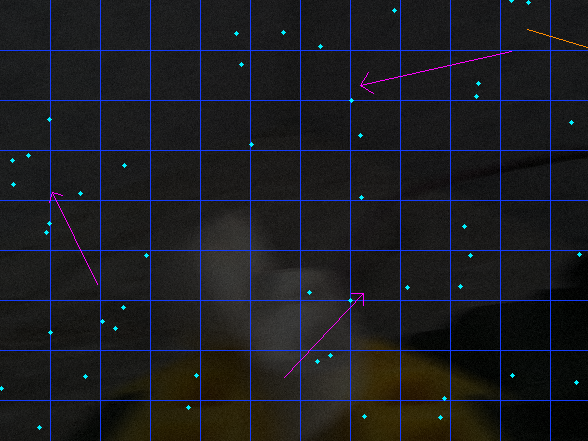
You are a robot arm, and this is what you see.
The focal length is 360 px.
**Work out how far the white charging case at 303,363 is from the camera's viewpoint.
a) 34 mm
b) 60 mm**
b)

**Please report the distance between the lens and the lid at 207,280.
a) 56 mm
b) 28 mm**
a)

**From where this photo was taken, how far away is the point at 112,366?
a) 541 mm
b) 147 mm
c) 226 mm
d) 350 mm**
d)

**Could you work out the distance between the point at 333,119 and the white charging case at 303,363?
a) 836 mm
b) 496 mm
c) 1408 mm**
a)

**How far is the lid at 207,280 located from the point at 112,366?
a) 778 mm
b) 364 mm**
b)

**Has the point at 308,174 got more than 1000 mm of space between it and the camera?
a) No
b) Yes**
a)

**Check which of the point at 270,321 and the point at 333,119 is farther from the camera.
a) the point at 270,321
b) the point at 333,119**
b)

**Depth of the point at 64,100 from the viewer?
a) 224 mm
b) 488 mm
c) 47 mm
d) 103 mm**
b)

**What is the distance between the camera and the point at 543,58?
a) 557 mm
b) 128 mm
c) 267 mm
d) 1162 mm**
a)

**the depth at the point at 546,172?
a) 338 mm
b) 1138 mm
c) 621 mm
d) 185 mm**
c)

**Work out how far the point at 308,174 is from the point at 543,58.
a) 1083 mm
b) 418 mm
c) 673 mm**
b)

